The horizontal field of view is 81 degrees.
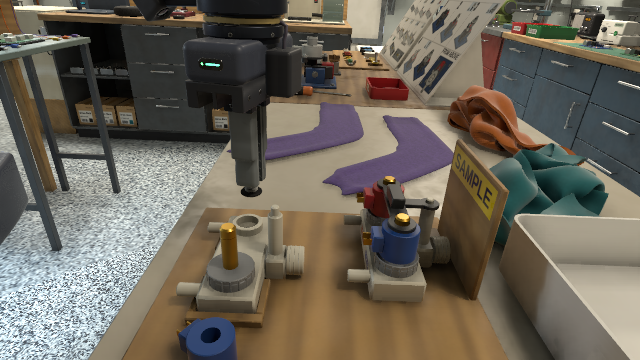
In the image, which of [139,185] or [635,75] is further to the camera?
[139,185]

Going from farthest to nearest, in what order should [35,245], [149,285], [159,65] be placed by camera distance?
[159,65]
[35,245]
[149,285]

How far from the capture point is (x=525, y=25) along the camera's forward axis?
2.536 metres

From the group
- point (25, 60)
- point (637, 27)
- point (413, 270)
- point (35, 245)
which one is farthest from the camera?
point (637, 27)

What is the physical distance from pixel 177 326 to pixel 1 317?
61.05 inches

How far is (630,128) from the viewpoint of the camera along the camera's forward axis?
1621mm

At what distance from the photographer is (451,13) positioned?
111.3cm

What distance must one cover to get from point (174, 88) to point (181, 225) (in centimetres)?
256.6

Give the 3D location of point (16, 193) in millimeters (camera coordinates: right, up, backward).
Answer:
(-407, -18, -504)

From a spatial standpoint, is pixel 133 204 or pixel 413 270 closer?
pixel 413 270

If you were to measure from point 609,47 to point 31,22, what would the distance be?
364.0cm

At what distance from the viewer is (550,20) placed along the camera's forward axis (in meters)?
3.361

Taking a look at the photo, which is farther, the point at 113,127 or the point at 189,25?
the point at 113,127

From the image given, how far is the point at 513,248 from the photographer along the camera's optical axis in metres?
0.354

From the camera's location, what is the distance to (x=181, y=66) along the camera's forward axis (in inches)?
104.48

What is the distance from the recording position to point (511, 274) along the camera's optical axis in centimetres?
35.6

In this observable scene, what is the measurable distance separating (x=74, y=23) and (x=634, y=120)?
3565 millimetres

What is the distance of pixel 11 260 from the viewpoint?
64.72 inches

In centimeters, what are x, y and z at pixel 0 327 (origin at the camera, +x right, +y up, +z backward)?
(-112.8, -52.1, -132.7)

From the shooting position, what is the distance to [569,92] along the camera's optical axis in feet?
6.660

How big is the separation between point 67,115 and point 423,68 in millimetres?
2971

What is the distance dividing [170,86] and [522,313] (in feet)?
9.233

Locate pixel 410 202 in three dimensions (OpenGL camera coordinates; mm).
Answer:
(83, -21, -345)
